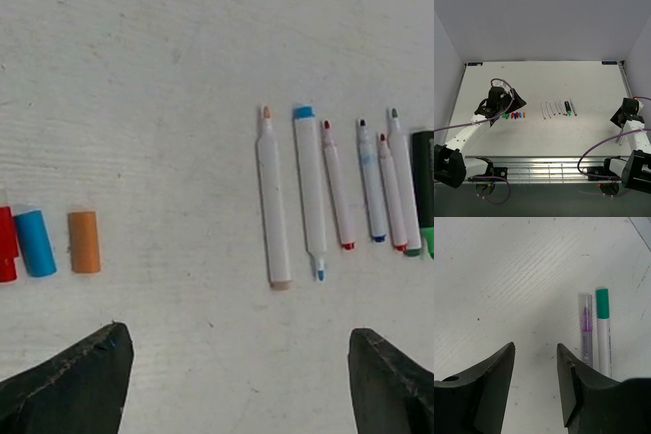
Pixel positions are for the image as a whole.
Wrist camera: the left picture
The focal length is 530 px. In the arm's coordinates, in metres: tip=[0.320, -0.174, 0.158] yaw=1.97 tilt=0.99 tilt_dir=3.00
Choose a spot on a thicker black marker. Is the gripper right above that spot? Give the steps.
Thicker black marker: at (426, 182)
Spot straight below the gripper: (69, 294)
Gap right in the image ≈ 0.264 m
Gap up in the image ≈ 0.070 m
Image right, in the arm's axes = (cos(yaw), sin(yaw)) = (cos(1.97), sin(1.97)) = (-0.389, 0.921)
Image up, in the arm's axes = (-sin(yaw), cos(yaw)) = (-0.921, -0.389)
Move = gap right × image right + gap up × image up = 0.264 × (-0.389, 0.921) + 0.070 × (-0.921, -0.389) = (-0.167, 0.216) m
Goal = tip + move = (0.320, -0.174) + (-0.167, 0.216) = (0.153, 0.042) m
Distance to move = √((-0.167)² + 0.216²) = 0.273 m
Lined up (within 0.02 m)? 0.273 ≥ 0.02, so no
